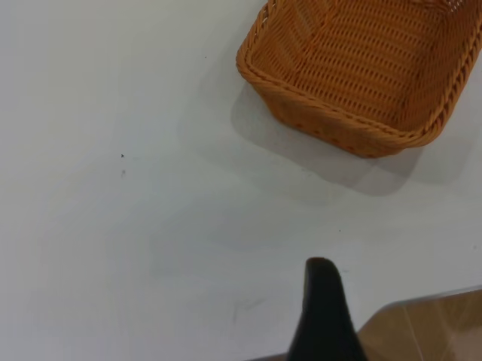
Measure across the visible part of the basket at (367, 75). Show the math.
Actual size ≈ 19.8 cm
Edge pixels: (245, 78), (467, 78)
Size in pixels = 467 - 245 = 222 px
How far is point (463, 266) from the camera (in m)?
0.432
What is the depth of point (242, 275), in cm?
43.2
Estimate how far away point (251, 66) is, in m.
0.425
